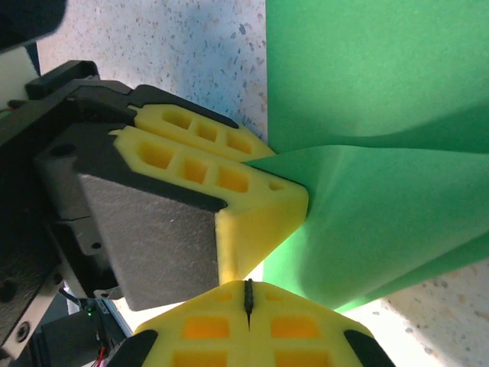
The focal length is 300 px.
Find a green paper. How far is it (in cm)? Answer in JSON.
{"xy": [391, 210], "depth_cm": 8.1}
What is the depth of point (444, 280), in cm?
7.8
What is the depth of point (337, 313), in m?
0.069
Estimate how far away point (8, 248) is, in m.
0.074
